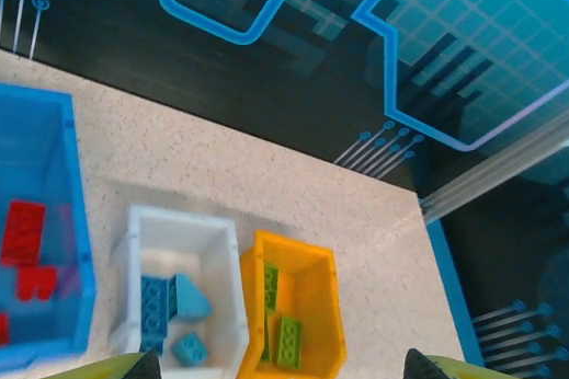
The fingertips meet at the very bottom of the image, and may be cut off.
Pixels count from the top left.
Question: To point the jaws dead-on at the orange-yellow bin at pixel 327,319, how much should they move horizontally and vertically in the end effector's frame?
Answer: 5.4 cm right, 27.5 cm down

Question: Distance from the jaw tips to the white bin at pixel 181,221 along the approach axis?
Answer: 33.7 cm

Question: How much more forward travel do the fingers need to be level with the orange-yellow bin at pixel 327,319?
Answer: 34.5 cm

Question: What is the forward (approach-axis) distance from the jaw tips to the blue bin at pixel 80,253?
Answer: 22.5 cm

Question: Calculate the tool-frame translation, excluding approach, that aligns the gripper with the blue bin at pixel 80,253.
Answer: 16.5 cm left, 10.9 cm down

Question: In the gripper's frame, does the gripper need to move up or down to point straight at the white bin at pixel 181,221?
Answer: down

